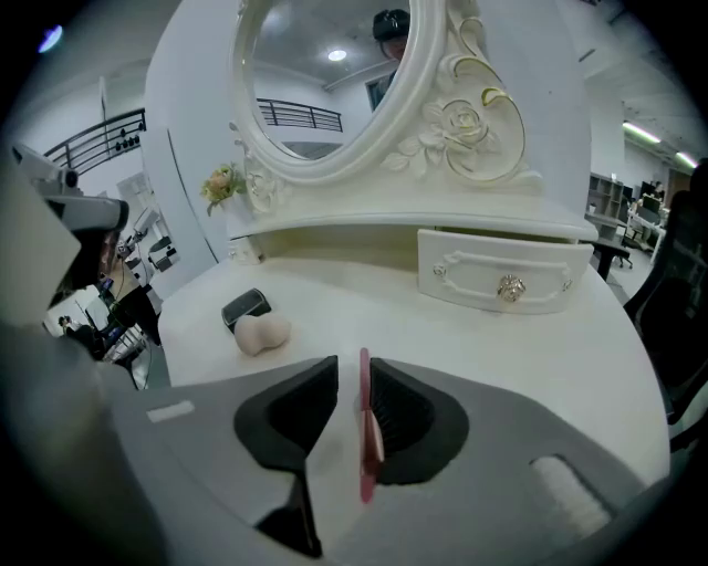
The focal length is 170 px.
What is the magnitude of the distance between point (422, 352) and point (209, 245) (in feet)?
5.713

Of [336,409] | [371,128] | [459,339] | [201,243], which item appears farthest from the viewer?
[201,243]

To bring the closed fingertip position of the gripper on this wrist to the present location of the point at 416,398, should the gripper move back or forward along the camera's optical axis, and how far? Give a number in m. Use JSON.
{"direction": "back", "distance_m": 0.048}

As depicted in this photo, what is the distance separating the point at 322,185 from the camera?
0.318 meters

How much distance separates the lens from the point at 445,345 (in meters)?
0.126

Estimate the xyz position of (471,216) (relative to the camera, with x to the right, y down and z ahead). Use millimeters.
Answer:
(102, -53, 121)

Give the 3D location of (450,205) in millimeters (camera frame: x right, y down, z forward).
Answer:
(148, -111, 222)

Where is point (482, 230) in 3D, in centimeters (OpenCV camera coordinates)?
(11.1, -4.1, 12.0)

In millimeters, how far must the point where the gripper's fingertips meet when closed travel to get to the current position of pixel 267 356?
101

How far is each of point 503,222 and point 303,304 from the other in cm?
23.7

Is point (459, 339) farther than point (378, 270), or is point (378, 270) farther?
point (378, 270)

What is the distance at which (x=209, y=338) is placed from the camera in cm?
19.2

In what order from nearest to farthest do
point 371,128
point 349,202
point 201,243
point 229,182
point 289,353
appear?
1. point 289,353
2. point 371,128
3. point 349,202
4. point 229,182
5. point 201,243

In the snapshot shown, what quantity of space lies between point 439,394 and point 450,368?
0.220ft

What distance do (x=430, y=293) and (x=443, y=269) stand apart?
0.121 feet

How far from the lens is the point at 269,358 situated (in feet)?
0.498

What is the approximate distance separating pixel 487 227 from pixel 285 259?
0.383 m

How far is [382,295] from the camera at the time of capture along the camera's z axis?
0.201 metres

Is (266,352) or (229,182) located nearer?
(266,352)

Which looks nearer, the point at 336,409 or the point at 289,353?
the point at 336,409

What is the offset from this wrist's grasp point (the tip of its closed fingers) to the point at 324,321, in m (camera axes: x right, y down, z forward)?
(-0.026, -0.004, 0.078)

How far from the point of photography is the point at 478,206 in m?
0.198

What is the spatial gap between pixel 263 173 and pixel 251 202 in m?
0.192

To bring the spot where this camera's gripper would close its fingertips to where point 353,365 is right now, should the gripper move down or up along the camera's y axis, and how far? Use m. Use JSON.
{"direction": "down", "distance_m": 0.022}

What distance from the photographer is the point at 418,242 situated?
15.7cm

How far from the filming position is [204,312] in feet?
0.846

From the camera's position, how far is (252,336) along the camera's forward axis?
0.144 meters
